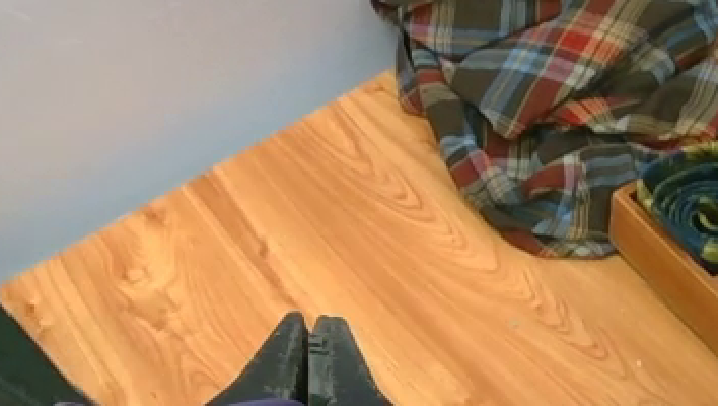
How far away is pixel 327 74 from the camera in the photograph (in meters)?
0.82

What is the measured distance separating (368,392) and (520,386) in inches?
18.21

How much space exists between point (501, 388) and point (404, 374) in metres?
0.06

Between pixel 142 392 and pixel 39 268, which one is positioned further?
pixel 39 268

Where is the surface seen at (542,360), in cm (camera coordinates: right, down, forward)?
(11.7, 10.1, 55.6)

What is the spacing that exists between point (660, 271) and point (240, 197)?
330 mm

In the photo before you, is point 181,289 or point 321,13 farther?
point 321,13

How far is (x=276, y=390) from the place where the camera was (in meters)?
0.10

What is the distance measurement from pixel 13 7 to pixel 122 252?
0.20 metres

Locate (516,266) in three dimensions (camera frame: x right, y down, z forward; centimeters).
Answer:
(11.0, 4.5, 61.2)

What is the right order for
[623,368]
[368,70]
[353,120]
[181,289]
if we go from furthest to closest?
[368,70] → [353,120] → [181,289] → [623,368]

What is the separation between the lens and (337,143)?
2.414 feet

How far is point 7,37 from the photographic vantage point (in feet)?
2.09

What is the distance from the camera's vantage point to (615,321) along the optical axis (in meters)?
0.57

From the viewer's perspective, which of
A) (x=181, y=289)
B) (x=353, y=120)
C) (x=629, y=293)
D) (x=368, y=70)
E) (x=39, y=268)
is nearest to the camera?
(x=629, y=293)

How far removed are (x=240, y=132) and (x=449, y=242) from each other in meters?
0.25

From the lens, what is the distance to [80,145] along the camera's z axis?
0.72 meters

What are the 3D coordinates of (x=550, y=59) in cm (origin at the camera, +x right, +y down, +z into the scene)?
(14.8, -11.0, 67.6)

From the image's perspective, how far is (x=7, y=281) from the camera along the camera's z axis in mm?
747

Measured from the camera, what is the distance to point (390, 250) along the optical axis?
642 millimetres

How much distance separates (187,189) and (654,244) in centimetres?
37.6

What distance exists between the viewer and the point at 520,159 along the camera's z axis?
652mm

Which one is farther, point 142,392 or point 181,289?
point 181,289
